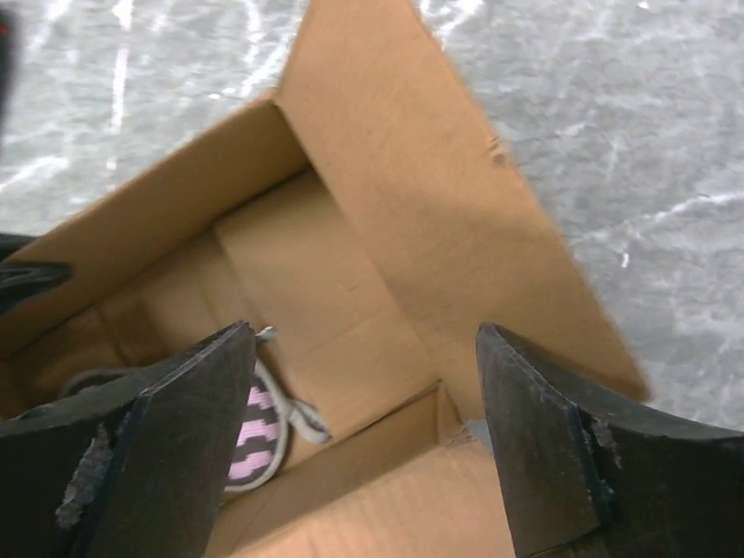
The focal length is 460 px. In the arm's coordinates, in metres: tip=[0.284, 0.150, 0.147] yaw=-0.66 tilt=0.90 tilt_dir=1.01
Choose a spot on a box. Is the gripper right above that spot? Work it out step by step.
Box: at (355, 214)
Going straight down, the gripper lands at: (401, 310)
Gap right in the picture: about -0.011 m
Gap up in the picture: about 0.043 m
Picture right, in the arm's axes = (cos(yaw), sin(yaw)) = (cos(-0.66), sin(-0.66)) = (0.790, -0.613)
Picture up, in the arm's axes = (-sin(yaw), cos(yaw)) = (0.613, 0.790)
Move = gap right * picture right + gap up * picture up = -0.011 * (0.790, -0.613) + 0.043 * (0.613, 0.790) = (0.018, 0.041) m
Target = tip + move = (0.284, 0.150) + (0.018, 0.041) = (0.302, 0.191) m
Distance to move = sqrt(0.018^2 + 0.041^2) = 0.045 m
Lined up (within 0.02 m)? 0.045 >= 0.02, so no
